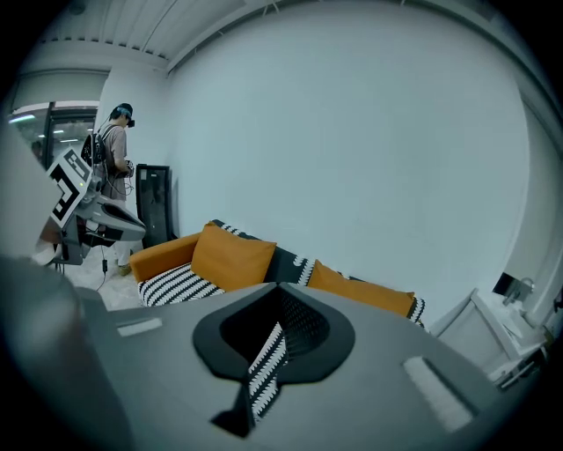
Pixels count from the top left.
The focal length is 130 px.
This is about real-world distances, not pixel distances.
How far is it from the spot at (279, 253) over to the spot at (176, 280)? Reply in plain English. I'd say 26.7 in.
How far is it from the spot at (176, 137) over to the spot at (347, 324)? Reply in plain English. I'd say 77.9 in.
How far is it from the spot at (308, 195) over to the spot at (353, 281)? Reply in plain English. I'd say 17.3 in.
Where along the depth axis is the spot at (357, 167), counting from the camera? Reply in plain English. 20.2 in or so.
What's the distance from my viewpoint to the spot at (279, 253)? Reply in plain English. Close to 28.7 in.
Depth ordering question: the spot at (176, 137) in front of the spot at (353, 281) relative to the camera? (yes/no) No.
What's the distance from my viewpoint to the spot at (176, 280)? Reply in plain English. Depth: 26.7 in.
